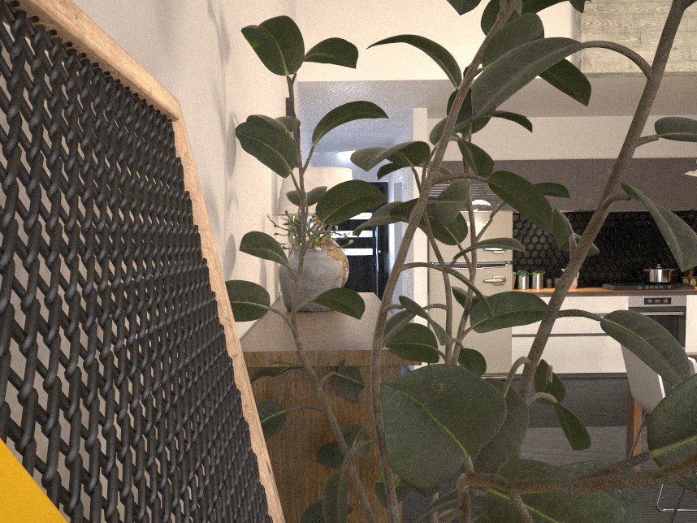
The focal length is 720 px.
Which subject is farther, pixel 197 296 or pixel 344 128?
pixel 344 128

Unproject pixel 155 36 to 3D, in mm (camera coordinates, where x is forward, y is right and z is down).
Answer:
(1068, -283, -329)

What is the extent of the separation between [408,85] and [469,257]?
189 cm

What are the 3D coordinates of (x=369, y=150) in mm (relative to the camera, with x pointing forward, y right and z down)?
(1270, 36, -193)

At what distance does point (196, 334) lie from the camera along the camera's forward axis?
2.36 feet

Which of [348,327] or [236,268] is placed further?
[348,327]

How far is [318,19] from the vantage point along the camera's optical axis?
592cm

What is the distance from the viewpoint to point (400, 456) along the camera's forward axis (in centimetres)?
55

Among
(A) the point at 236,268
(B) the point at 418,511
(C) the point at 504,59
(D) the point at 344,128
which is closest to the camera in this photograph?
(C) the point at 504,59

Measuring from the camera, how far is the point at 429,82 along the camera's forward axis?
6058mm

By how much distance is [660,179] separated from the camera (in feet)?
24.8

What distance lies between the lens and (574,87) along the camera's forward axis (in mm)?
1261

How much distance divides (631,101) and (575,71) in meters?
6.42

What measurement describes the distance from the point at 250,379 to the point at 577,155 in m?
6.88

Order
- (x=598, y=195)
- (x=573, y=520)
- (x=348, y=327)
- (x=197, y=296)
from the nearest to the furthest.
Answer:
(x=573, y=520) → (x=197, y=296) → (x=348, y=327) → (x=598, y=195)

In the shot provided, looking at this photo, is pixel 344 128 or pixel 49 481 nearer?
pixel 49 481

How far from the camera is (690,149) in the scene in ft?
26.0

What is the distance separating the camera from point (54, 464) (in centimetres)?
33

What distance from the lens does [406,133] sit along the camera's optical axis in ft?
25.8

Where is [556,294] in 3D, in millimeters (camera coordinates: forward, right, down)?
(910, 261, 42)

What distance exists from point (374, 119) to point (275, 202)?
4.72m

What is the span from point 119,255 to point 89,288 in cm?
8

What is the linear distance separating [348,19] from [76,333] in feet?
19.3
